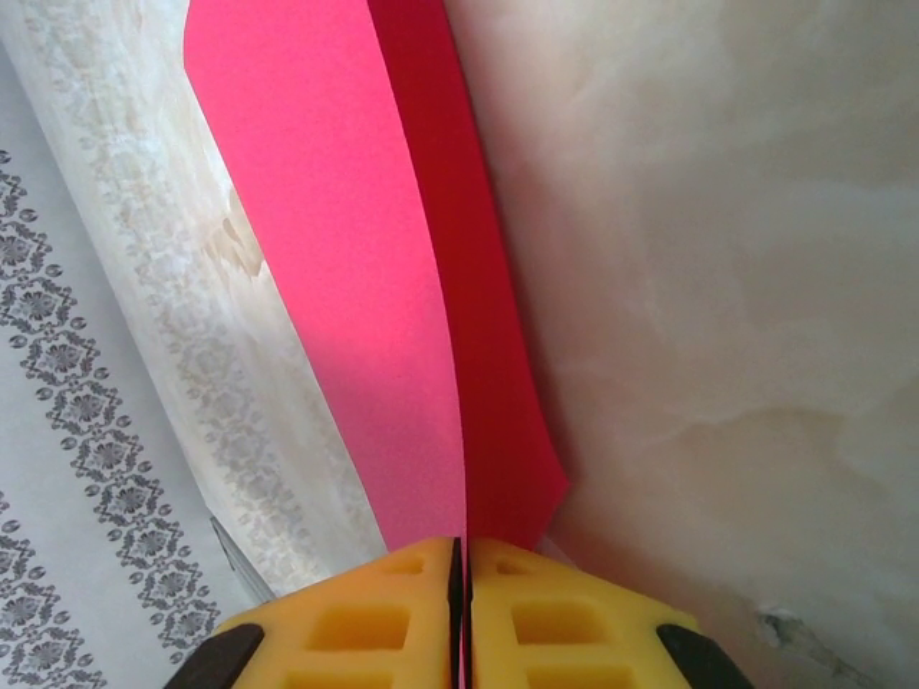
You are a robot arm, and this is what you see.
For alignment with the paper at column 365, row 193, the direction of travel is left.
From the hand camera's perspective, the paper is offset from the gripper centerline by fifty-four millimetres up.
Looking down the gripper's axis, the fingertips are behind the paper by thirty-three millimetres.
